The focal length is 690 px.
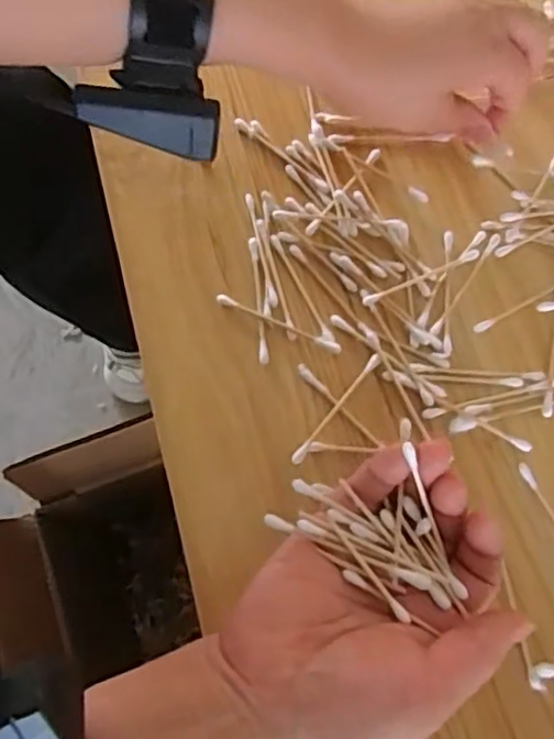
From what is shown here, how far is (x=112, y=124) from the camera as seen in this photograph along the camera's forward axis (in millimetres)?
330

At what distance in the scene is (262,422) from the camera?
1.177ft

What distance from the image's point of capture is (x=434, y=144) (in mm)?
398

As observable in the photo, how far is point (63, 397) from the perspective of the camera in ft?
2.852

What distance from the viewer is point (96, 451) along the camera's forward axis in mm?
506

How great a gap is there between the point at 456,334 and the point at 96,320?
384 mm

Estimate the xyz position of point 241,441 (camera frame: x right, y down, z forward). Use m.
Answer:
(-0.018, 0.036, 0.357)

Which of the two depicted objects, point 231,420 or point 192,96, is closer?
point 192,96

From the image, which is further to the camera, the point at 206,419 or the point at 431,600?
the point at 206,419

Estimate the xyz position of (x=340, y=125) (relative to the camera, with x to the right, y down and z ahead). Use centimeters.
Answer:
(3.8, -14.5, 40.1)

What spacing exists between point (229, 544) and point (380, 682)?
0.324ft

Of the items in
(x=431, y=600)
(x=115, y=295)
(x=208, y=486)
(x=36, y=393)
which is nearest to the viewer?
(x=431, y=600)

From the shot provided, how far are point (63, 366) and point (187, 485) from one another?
1.884ft

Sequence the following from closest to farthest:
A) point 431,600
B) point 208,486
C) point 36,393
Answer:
1. point 431,600
2. point 208,486
3. point 36,393

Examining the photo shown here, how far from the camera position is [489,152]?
0.370m

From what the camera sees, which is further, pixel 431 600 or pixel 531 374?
pixel 531 374

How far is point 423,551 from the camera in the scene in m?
0.310

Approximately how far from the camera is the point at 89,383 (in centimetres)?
87.1

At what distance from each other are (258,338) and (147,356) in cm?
5.9

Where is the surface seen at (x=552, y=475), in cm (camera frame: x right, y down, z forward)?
(13.7, 5.2, 35.2)

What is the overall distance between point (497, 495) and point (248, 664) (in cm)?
14.8

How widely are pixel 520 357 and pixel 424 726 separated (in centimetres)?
18.3

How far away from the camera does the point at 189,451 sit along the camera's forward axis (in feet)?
1.170
